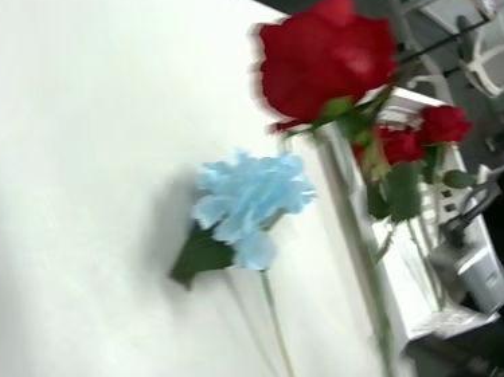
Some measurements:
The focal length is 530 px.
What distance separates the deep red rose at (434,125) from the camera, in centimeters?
about 85.5 cm

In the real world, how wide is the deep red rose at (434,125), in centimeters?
about 8.1 cm

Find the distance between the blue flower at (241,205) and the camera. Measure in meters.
about 0.450 m

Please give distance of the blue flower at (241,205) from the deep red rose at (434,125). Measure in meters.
about 0.509 m

